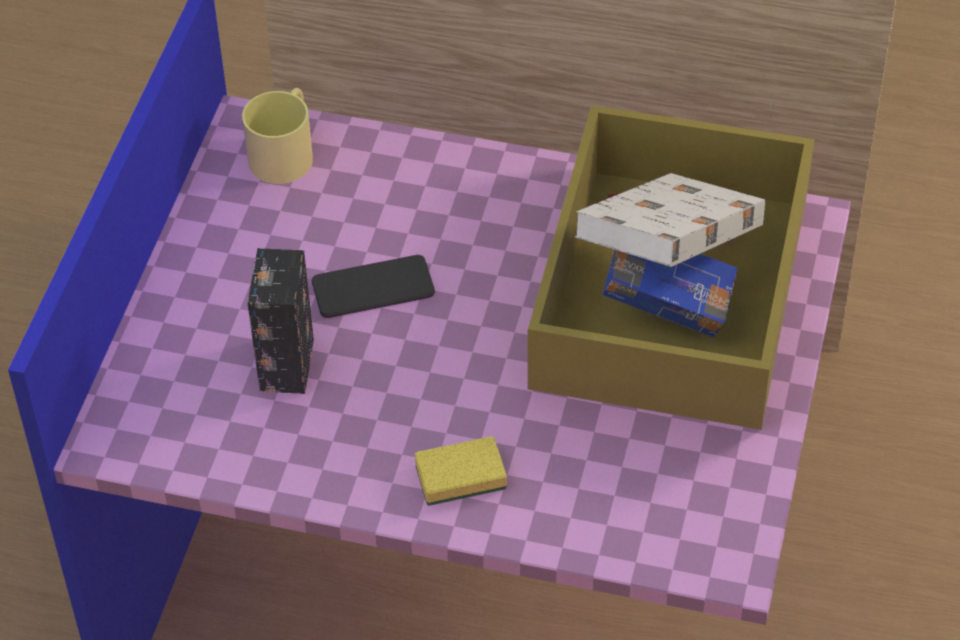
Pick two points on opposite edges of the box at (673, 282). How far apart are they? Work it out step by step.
Real size ≈ 15.9 cm
Endpoints: (612, 259), (728, 303)
Size in the image = √((728 − 612)² + (303 − 259)²) = 124 px
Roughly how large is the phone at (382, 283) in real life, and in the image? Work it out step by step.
Real size ≈ 15.2 cm
Endpoints: (316, 297), (429, 274)
Size in the image = √((429 − 316)² + (297 − 274)²) = 115 px
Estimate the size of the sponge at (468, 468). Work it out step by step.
Real size ≈ 10.3 cm
Endpoints: (419, 479), (501, 462)
Size in the image = √((501 − 419)² + (479 − 462)²) = 84 px
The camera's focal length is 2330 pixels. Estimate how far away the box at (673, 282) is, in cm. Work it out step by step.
Distance from the camera = focal length × real size / size in the image = 2330 × 15.9 / 124 = 298.8 cm
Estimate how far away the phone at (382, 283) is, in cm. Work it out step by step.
Distance from the camera = focal length × real size / size in the image = 2330 × 15.2 / 115 = 308.0 cm
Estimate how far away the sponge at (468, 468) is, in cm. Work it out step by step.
Distance from the camera = focal length × real size / size in the image = 2330 × 10.3 / 84 = 285.7 cm
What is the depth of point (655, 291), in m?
2.94
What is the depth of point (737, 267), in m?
3.09
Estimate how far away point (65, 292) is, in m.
2.82
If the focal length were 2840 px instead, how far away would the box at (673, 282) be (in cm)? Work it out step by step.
Distance from the camera = focal length × real size / size in the image = 2840 × 15.9 / 124 = 364.2 cm
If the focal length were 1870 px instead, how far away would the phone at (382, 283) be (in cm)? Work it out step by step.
Distance from the camera = focal length × real size / size in the image = 1870 × 15.2 / 115 = 247.2 cm
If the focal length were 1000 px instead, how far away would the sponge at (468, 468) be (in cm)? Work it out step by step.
Distance from the camera = focal length × real size / size in the image = 1000 × 10.3 / 84 = 122.6 cm
